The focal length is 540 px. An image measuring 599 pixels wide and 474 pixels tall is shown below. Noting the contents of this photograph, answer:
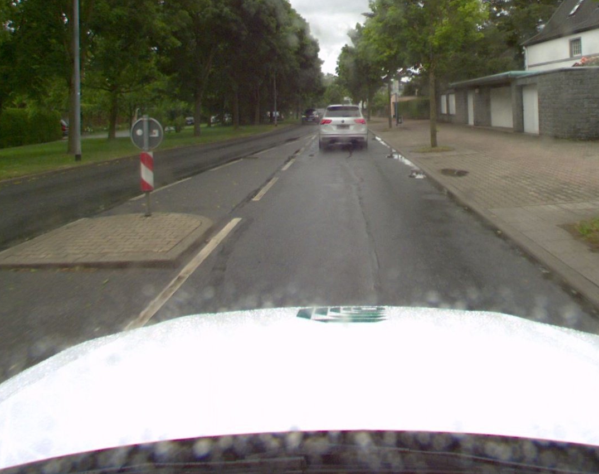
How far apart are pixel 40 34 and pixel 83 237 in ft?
53.8

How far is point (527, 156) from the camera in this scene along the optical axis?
13.2 m

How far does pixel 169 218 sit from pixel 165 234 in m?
0.88

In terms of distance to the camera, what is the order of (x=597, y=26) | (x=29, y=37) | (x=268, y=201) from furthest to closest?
(x=597, y=26) → (x=29, y=37) → (x=268, y=201)

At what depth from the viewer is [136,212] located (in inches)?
306

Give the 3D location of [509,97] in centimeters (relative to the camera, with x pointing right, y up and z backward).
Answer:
(1077, 687, -2619)

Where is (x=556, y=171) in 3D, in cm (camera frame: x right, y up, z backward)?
(515, 125, -1050)

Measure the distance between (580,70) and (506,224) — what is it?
43.4 ft

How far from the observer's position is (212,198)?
30.9 ft

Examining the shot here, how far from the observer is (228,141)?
81.5 feet

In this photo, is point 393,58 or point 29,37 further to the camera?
point 393,58

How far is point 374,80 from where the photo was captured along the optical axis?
179 feet

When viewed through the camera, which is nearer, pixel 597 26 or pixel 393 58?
pixel 597 26

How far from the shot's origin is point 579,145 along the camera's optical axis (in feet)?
48.6

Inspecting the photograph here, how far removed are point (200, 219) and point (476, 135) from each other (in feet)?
56.4

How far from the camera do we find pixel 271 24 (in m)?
27.1

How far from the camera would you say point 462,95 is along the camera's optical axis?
31836mm

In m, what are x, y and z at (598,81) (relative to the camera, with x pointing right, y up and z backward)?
(10.07, 5.00, -16.88)

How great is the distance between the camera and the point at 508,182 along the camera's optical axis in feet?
32.4

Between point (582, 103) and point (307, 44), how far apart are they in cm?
3626

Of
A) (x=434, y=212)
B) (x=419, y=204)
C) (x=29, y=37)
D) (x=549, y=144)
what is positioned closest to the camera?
(x=434, y=212)

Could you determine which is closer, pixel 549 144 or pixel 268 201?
pixel 268 201

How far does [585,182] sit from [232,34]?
71.1 ft
